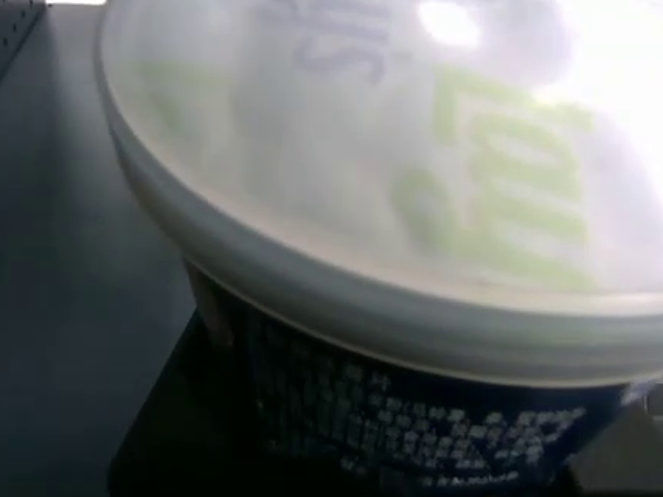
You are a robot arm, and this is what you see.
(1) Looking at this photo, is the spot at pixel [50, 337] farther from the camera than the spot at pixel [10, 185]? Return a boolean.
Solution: false
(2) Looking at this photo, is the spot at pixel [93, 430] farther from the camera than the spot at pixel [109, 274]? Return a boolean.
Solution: false
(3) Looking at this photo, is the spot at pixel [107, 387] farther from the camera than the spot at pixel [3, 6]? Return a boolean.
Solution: false
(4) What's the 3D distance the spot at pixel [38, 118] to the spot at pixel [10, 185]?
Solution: ~7.5 cm
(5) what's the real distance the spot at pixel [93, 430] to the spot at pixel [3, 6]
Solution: ~38.8 cm
